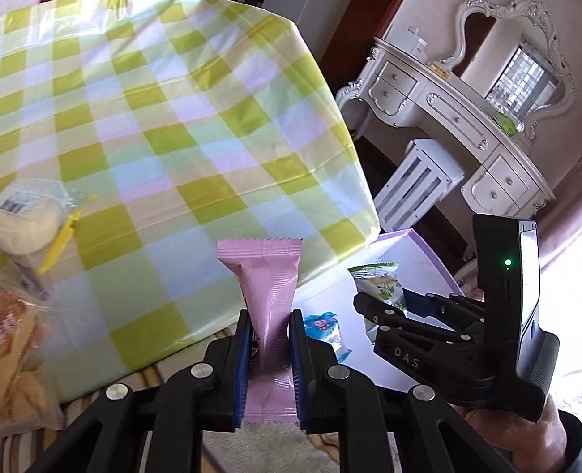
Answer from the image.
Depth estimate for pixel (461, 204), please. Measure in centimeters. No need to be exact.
153cm
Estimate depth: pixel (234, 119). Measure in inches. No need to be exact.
14in
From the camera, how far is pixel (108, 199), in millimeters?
220mm
